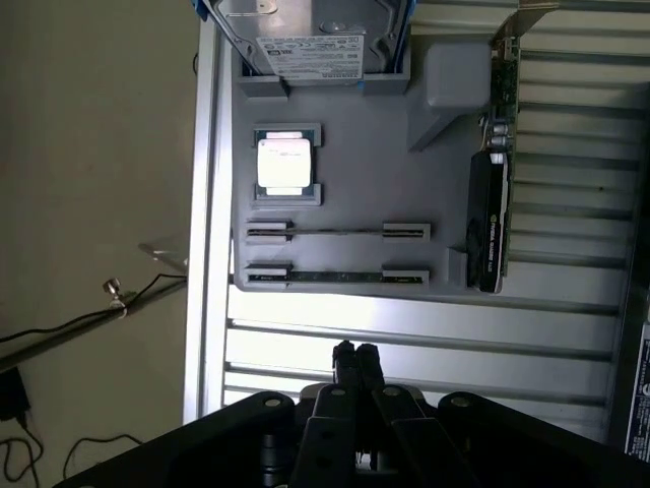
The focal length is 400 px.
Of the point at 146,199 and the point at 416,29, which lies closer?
the point at 416,29

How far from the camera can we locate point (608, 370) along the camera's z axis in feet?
1.071

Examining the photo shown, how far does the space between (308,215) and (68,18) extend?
1.315 meters

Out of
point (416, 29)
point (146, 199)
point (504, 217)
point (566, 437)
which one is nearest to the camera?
point (566, 437)

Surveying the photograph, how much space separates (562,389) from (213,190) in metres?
0.339

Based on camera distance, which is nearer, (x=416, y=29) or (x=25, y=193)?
(x=416, y=29)

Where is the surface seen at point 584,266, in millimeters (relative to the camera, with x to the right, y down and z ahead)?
(211, 15, 322)

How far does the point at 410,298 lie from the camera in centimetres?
33.4

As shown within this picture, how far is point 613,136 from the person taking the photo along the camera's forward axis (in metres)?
0.311

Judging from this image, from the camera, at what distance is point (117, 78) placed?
1.181 m

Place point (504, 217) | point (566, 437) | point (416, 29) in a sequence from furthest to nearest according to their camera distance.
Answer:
point (416, 29) > point (504, 217) > point (566, 437)

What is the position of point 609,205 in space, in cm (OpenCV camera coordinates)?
(22.8, -3.4, 31.6)

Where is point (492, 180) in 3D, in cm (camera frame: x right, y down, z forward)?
(10.3, -4.2, 24.5)

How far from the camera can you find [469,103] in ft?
0.594

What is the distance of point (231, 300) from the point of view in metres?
0.348

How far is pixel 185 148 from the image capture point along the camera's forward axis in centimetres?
117.6

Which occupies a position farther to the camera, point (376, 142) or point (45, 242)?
point (45, 242)

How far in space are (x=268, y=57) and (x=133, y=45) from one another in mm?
1157

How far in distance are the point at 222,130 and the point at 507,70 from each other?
21.7 cm

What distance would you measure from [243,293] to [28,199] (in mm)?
1255

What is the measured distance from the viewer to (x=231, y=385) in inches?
14.05

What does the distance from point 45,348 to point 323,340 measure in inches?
11.27

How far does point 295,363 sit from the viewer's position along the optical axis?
1.140ft
